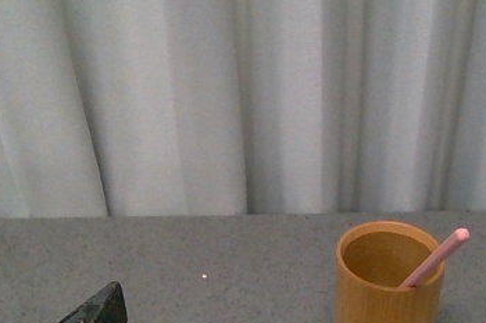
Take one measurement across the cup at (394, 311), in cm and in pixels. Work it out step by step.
Real span ≈ 7.5 cm
Edge pixels: (337, 310), (437, 313)
Span in the image = √((437 - 337)² + (313 - 310)²) = 100 px
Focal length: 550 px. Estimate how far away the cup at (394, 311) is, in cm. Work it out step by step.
Depth = focal length × real span / span in the image = 550 × 7.5 / 100 = 41.2 cm
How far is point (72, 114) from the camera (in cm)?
60.5
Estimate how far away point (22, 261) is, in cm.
60.1
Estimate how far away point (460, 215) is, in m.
0.681
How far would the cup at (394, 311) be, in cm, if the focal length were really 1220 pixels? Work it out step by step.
Depth = focal length × real span / span in the image = 1220 × 7.5 / 100 = 91.5 cm
